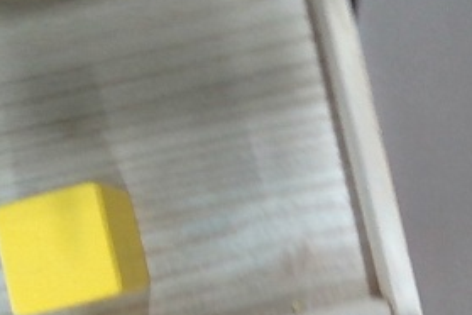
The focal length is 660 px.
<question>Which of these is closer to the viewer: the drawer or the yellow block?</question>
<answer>the yellow block</answer>
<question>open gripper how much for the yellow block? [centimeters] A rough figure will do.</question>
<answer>6 centimeters</answer>
